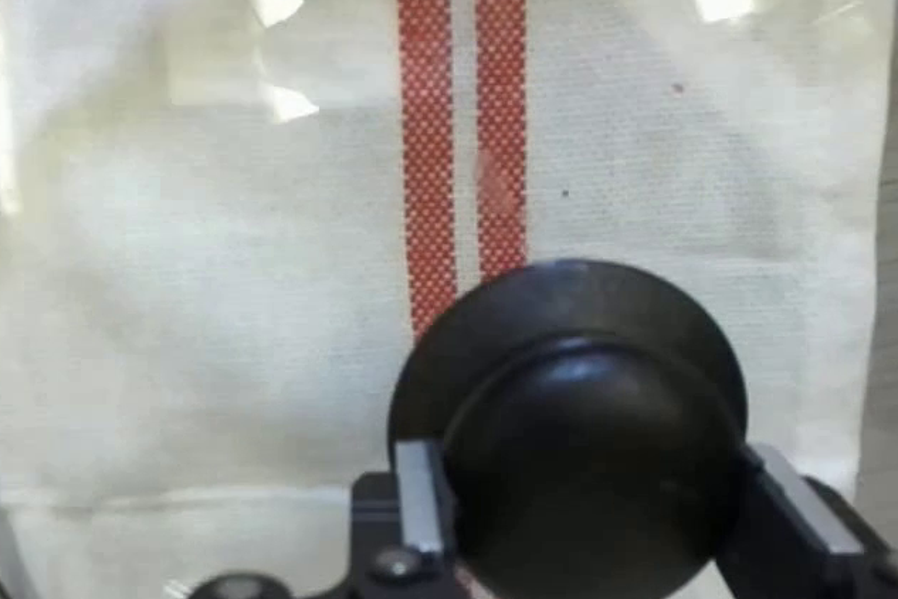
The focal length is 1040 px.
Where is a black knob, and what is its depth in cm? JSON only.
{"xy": [573, 391], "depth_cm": 15.3}
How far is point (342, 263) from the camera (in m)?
0.219
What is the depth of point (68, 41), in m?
0.206
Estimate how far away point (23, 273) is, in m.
0.218
